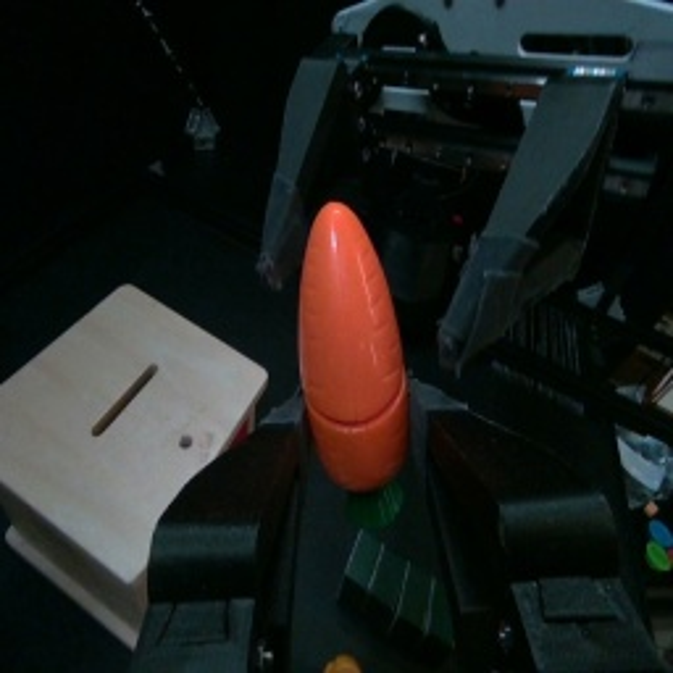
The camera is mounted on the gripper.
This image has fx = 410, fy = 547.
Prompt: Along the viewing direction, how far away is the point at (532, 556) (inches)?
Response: 2.8 inches

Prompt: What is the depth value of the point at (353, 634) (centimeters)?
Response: 38.4 centimeters

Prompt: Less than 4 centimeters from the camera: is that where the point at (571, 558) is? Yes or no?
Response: no

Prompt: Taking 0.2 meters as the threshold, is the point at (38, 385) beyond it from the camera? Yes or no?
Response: yes

